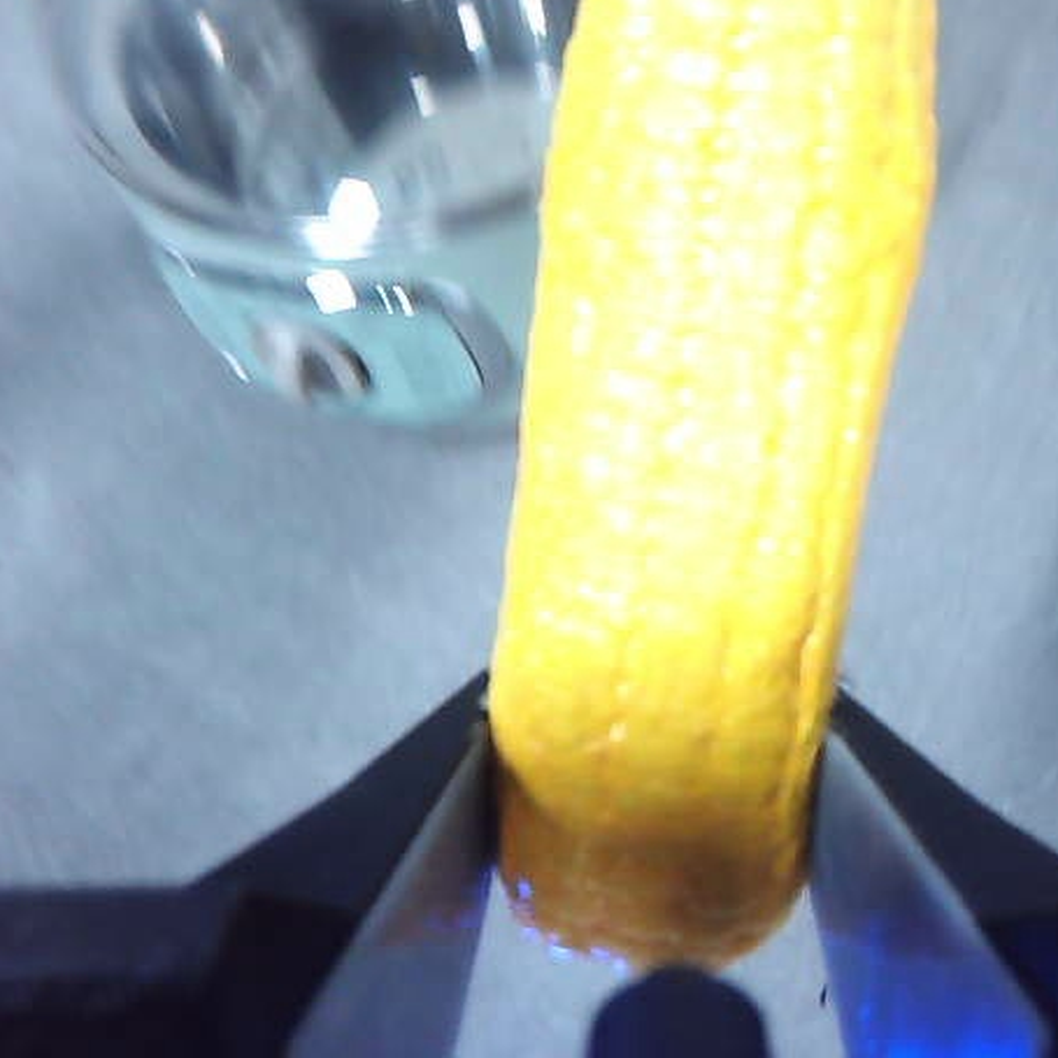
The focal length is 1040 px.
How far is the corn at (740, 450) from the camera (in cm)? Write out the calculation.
Actual size ≈ 4.4 cm
Opposite edges: (522, 426), (871, 465)
Size in pixels = √((871 - 522)² + (465 - 426)²) = 351 px
Depth = focal length · actual size / size in pixels = 1040 · 4.4 / 351 = 13.0 cm
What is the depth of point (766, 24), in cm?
11.4
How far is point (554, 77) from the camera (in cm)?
46.5
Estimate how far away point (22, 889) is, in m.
0.079
